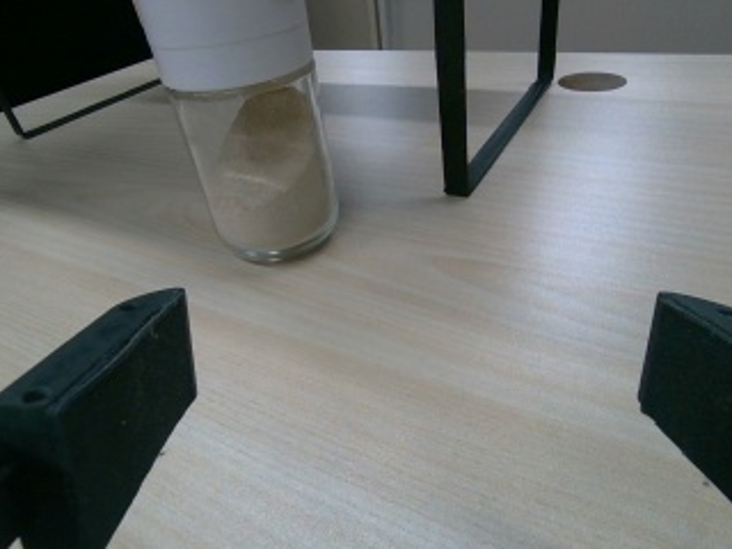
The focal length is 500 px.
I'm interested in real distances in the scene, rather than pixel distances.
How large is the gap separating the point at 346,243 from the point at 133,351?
23.0 centimetres

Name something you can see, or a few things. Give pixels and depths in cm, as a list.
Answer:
- pale jar (257, 161): 25.5 cm

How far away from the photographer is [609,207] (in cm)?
30.1

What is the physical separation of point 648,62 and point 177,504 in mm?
583

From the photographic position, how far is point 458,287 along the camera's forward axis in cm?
25.5

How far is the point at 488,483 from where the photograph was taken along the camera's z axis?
16.9 centimetres

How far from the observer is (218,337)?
0.243 m

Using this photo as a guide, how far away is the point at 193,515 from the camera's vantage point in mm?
170

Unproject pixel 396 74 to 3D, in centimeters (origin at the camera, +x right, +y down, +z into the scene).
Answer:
(3.6, -23.4, 58.0)

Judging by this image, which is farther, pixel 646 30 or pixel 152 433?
pixel 646 30

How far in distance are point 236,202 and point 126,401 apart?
20.7cm

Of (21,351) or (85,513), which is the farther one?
(21,351)

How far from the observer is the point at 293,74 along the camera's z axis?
241 millimetres

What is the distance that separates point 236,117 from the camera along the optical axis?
0.790 ft

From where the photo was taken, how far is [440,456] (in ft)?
0.590

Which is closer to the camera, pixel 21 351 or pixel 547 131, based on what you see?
pixel 21 351

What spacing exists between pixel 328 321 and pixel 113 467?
178 mm

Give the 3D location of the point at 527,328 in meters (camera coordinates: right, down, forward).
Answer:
(0.074, 0.025, 0.227)
